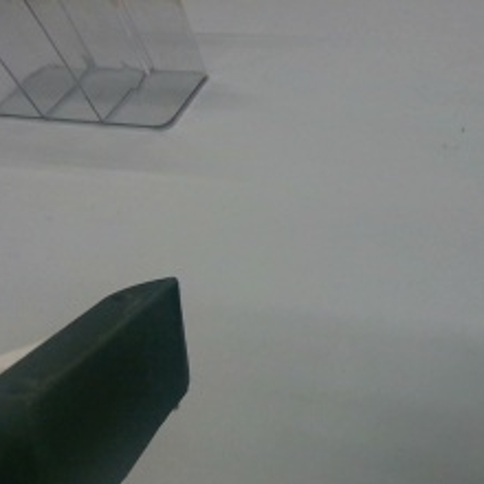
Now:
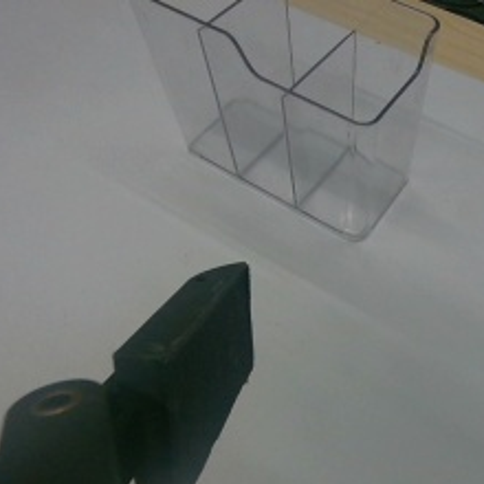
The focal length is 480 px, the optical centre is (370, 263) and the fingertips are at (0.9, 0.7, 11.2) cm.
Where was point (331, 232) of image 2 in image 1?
[138, 130]
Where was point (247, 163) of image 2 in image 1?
[51, 107]
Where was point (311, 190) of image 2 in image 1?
[114, 107]
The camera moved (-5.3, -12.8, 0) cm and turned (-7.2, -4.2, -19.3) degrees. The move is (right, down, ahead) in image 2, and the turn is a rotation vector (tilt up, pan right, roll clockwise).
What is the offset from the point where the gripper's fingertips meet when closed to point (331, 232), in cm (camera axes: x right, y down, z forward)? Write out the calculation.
Match in image 1: (138, 130)
Lens distortion: small
With the camera's turn undone = (138, 130) rotated by (7.2, 4.2, 19.3) degrees = (236, 2)
Disparity in y = 2 - 232 = -230 px
Pixels from centre = 2 - 263 = -261 px
Depth = (focal length * move down - pixels from centre * move ahead) / disparity = (480 * (-12.8) - (-261) * 0) / (-230) = (-6144 - 0) / (-230) = -6144 / (-230) = 26.7 cm
Right of the camera = (x - centre x) * depth / focal length = (331 - 370) * 26.7 / 480 = -2.2 cm
Down from the camera = (y - centre y) * depth / focal length = (232 - 263) * 26.7 / 480 = -1.7 cm
From the fingertips = (right, down, depth) - fingertips = (-2.2, -1.7, 26.7) - (0.9, 0.7, 11.2) = (-3.1, -2.4, 15.5) cm
If I closed now, would that point be between the fingertips? no
